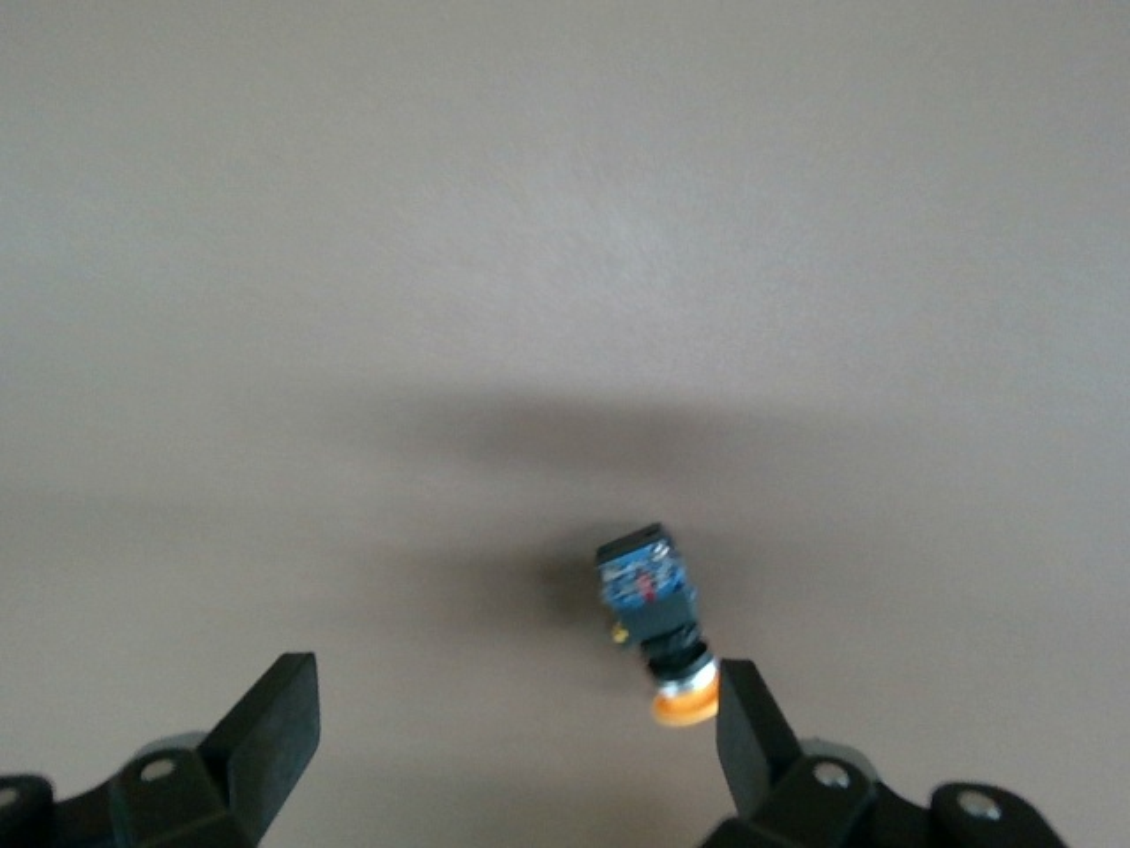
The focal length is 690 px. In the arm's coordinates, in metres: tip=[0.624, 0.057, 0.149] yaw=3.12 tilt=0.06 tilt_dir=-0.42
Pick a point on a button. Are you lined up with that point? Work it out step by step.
Button: pixel (650, 610)
Where the gripper would land: (559, 524)
Gap right in the image ~ 0.040 m
Gap up in the image ~ -0.030 m
Image right, in the arm's axes = (cos(yaw), sin(yaw)) = (cos(3.12), sin(3.12)) = (-1.000, 0.022)
Image up, in the arm's axes = (-sin(yaw), cos(yaw)) = (-0.022, -1.000)
Move = gap right * image right + gap up * image up = 0.040 * (-1.000, 0.022) + (-0.030) * (-0.022, -1.000) = (-0.039, 0.031) m
New position = tip + move = (0.624, 0.057) + (-0.039, 0.031) = (0.585, 0.088) m
Distance to move = sqrt((-0.039)**2 + 0.031**2) = 0.050 m
Lined up (within 0.02 m)? 0.050 >= 0.02, so no
